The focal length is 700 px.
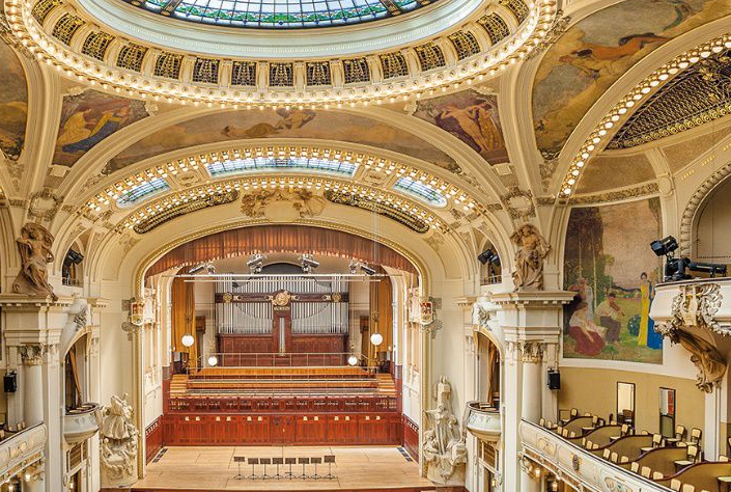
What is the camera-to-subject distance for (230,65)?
13908 mm

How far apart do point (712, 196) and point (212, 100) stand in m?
10.7

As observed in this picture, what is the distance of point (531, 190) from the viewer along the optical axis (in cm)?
1671

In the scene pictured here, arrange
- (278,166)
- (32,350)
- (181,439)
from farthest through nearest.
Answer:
(181,439) → (278,166) → (32,350)

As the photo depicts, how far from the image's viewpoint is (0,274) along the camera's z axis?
16.4 m

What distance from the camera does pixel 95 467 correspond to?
2023 centimetres

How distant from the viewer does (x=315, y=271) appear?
116ft

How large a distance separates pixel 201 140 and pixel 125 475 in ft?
38.1

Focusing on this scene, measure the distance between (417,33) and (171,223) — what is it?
12278 millimetres

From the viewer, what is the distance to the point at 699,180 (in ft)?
51.1

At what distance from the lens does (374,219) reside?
2300cm

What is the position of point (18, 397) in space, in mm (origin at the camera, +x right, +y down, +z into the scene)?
(-8785, 3787, 16370)

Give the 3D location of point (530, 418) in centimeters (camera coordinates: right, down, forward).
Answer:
(411, 441, 1788)

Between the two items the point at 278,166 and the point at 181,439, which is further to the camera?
the point at 181,439

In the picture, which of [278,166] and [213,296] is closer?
[278,166]

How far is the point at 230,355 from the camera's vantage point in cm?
3490

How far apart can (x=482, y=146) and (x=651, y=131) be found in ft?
11.6

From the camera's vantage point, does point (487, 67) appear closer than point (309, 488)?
Yes

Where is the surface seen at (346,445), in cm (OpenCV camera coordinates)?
(-79, 818, 2785)

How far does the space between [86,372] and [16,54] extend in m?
10.7

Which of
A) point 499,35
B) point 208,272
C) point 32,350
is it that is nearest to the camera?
point 499,35

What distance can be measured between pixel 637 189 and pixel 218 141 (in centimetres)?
972

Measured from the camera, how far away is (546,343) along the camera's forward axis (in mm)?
18106
